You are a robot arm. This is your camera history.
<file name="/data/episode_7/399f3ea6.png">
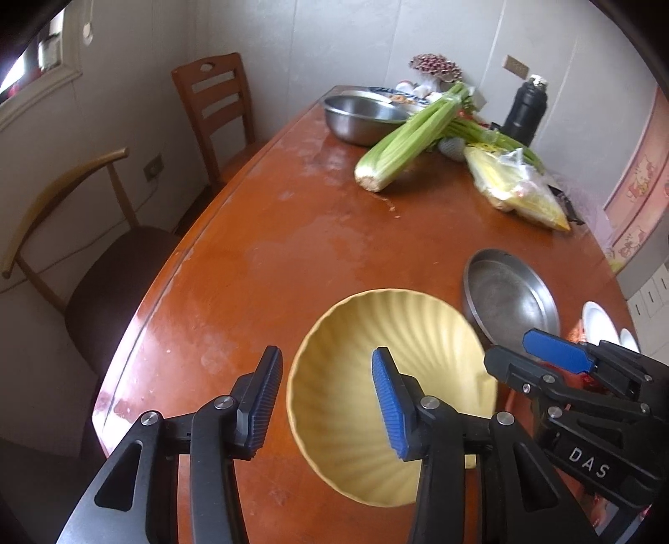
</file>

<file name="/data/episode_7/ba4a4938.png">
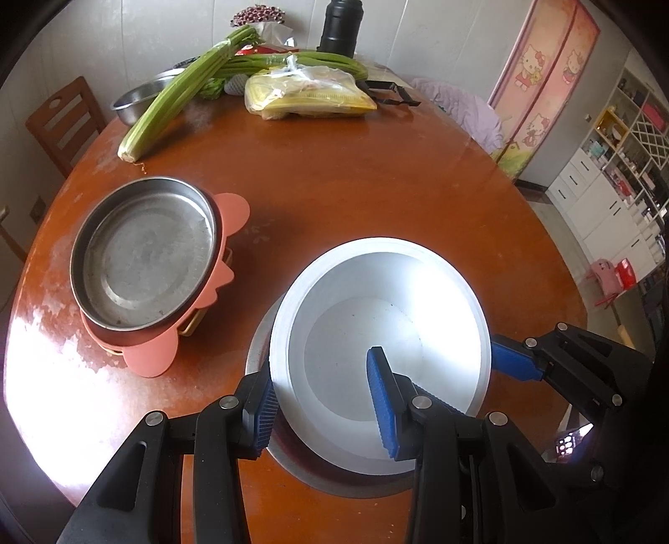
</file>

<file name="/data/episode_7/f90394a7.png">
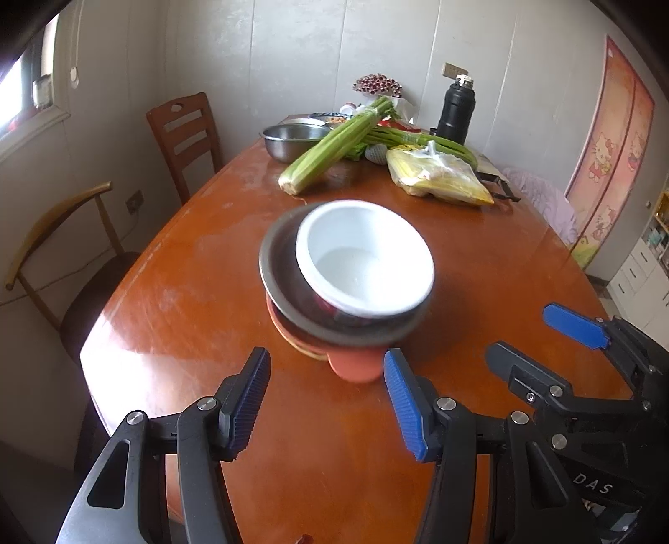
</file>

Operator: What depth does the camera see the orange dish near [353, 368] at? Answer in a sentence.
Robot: The distance between the lens and the orange dish near [353, 368] is 0.184 m.
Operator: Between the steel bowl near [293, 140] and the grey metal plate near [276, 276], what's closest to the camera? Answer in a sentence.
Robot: In the depth comparison of the steel bowl near [293, 140] and the grey metal plate near [276, 276], the closer one is the grey metal plate.
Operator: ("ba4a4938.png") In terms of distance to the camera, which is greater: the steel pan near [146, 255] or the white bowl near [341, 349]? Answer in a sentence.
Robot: Of the pair the steel pan near [146, 255] and the white bowl near [341, 349], the one farther out is the steel pan.
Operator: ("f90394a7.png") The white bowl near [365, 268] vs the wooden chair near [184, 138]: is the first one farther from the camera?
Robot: No
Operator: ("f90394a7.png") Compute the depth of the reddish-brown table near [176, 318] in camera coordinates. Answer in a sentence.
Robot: The reddish-brown table near [176, 318] is at a depth of 0.230 m.
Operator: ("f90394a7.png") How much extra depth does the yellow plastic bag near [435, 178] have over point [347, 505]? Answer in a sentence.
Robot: Subtracting the depth of point [347, 505] from that of the yellow plastic bag near [435, 178] gives 0.274 m.
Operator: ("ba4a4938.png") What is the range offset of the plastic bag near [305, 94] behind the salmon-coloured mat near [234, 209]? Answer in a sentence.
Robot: Behind the salmon-coloured mat near [234, 209], at a greater camera distance, sits the plastic bag near [305, 94], by 0.128 m.
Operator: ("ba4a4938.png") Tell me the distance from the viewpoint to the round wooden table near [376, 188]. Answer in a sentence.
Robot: The z-distance from the camera to the round wooden table near [376, 188] is 0.292 m.
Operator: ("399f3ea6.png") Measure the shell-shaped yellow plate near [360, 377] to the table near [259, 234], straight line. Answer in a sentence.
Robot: The vector from the shell-shaped yellow plate near [360, 377] to the table near [259, 234] has a length of 0.167 m.
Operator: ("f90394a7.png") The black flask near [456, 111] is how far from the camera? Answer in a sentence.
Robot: The range from the camera to the black flask near [456, 111] is 0.587 m.
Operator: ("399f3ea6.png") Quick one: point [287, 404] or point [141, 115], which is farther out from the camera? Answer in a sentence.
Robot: Between point [287, 404] and point [141, 115], the one that lies farther from the camera is point [141, 115].
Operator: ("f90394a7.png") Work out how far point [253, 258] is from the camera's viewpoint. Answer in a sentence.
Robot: The range from the camera to point [253, 258] is 0.299 m.
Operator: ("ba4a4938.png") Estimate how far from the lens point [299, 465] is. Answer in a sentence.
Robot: Point [299, 465] sits 0.111 m from the camera.
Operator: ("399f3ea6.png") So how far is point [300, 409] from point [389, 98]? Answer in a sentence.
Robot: The distance from point [300, 409] to point [389, 98] is 0.768 m.
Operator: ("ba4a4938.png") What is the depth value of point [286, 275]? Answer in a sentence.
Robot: The z-distance from the camera to point [286, 275] is 0.216 m.
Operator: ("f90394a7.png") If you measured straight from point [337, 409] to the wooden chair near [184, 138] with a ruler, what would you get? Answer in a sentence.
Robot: Point [337, 409] and the wooden chair near [184, 138] are 1.144 m apart.
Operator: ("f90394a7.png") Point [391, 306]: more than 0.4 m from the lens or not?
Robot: No
